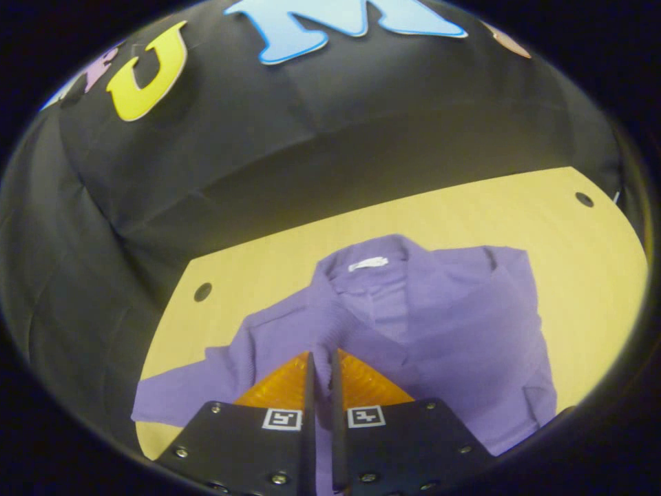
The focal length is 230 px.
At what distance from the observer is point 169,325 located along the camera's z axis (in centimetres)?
35.2

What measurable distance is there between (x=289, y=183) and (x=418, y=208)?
0.249 m

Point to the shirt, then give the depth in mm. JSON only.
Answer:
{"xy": [430, 324], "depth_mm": 201}

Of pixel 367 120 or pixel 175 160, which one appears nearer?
pixel 367 120

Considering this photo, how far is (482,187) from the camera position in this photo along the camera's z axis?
36.8 cm

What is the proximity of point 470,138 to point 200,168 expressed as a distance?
1.729ft

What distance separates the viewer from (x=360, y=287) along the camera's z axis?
28.6 cm

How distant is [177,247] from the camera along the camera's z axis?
0.505 metres

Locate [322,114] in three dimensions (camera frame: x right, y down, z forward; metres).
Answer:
(-0.010, -0.241, 0.289)

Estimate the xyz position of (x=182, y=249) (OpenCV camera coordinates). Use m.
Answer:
(-0.411, 0.001, 0.516)

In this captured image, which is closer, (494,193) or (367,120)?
(367,120)

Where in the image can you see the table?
(568, 227)

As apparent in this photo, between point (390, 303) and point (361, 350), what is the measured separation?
78mm

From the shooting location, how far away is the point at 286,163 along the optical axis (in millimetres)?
362

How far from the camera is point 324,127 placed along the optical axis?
0.308m

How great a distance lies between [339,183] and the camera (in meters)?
0.400

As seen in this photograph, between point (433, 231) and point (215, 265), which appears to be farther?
point (215, 265)

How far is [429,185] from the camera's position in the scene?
0.402m

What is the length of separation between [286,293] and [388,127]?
1.141ft
